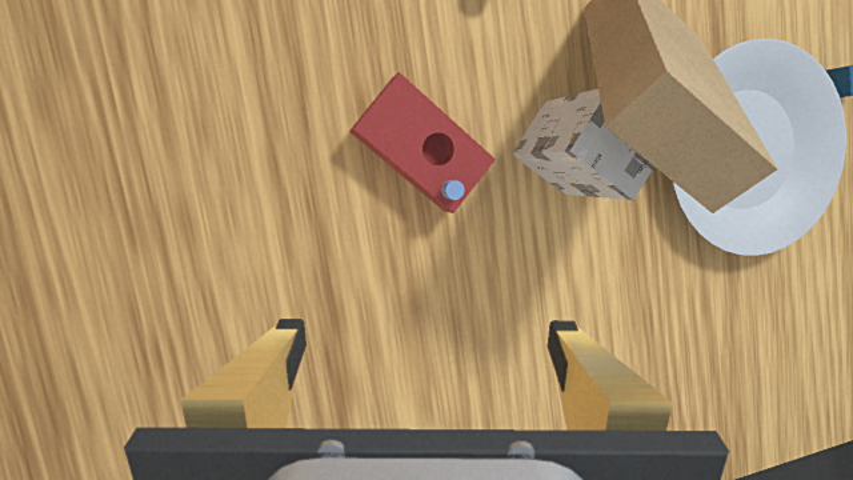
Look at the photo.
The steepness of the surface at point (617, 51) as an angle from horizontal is 90°.
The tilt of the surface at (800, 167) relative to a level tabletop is 23°.
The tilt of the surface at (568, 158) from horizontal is 89°.
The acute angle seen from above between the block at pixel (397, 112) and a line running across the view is 39°.
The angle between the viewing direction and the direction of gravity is 16°.
